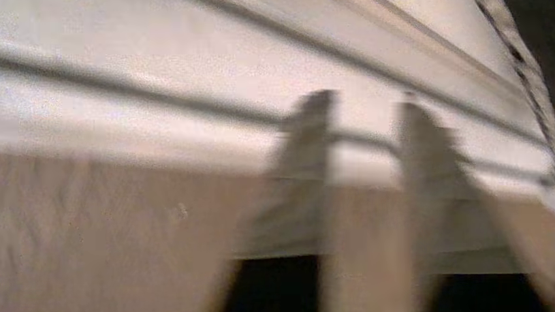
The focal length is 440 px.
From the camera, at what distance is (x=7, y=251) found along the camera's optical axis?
0.28 metres

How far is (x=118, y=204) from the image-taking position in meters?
0.31

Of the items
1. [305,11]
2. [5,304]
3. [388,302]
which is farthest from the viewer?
[388,302]

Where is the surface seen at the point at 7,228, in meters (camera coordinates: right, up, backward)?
(-0.156, -0.042, -0.277)

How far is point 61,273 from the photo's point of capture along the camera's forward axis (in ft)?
1.04

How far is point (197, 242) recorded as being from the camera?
0.38 meters

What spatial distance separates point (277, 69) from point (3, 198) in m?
0.17

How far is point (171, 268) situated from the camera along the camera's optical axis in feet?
1.24

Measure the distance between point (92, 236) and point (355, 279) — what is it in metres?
0.38

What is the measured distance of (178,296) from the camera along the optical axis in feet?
1.32

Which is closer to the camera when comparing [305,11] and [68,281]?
[305,11]

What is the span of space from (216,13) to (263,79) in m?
0.05

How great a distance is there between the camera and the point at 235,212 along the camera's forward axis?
0.39m

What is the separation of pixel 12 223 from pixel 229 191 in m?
0.15

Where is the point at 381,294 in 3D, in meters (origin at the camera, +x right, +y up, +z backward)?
(0.160, -0.212, -0.675)

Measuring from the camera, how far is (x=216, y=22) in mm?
203

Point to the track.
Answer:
[91, 50]
